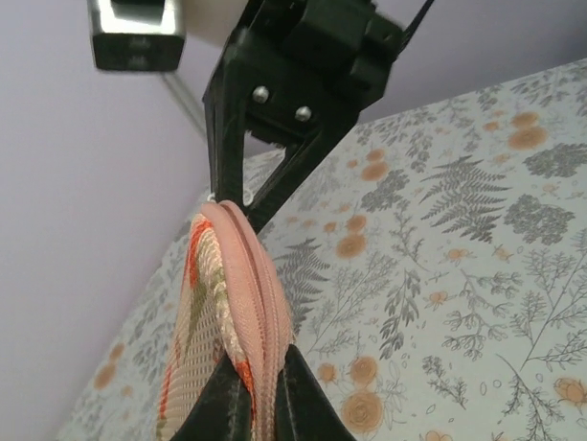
Of the point at 349,427 and the laundry bag at pixel 230,287, which one is farther from the camera? Answer: The point at 349,427.
How far away does the point at 419,406 sit from the point where this was shot? I need it in metres. No need to be exact. Answer: 0.37 m.
What's the additional depth of the point at 386,251 compared with the point at 468,410? I need it in metres. No need to be exact. Answer: 0.17 m.
distance from camera to the point at 278,180? I need it in metres. No need to be exact. Answer: 0.19 m.
So how far away from us is the point at 219,181 in this picture? I need it in metres. No need to be exact. Answer: 0.18 m.
Next, the distance between the laundry bag at pixel 230,287 and the point at 468,410. I need it in metres. No need to be exact. Answer: 0.32 m.
Find the depth of the point at 448,258. I need it in metres. No need to be exact. Answer: 0.46 m.
